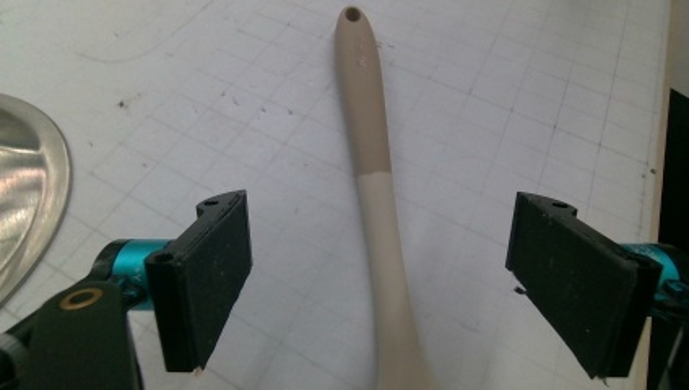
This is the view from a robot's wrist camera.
| the spatula at (x=377, y=202) distance to camera | 15.7 centimeters. |
| which nearer the spot at pixel (x=597, y=38) or the spot at pixel (x=613, y=151) | The spot at pixel (x=613, y=151). |
| the spot at pixel (x=589, y=103) distance from viewpoint | 19.5 centimeters. |
| distance the spatula at (x=377, y=202) to the spot at pixel (x=233, y=371) | 8.7 centimeters. |
| depth at the spot at pixel (x=494, y=117) | 18.7 centimeters. |
| the spot at pixel (x=233, y=371) depth estimate | 12.5 centimeters. |
| the spot at pixel (x=494, y=366) camera depth | 12.9 centimeters. |
